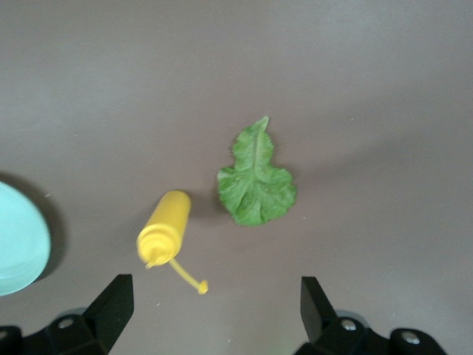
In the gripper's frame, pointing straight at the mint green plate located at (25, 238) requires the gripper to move down.
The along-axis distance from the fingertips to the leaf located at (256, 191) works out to 11.2 inches.
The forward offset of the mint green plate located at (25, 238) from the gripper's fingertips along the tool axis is 10.9 inches.
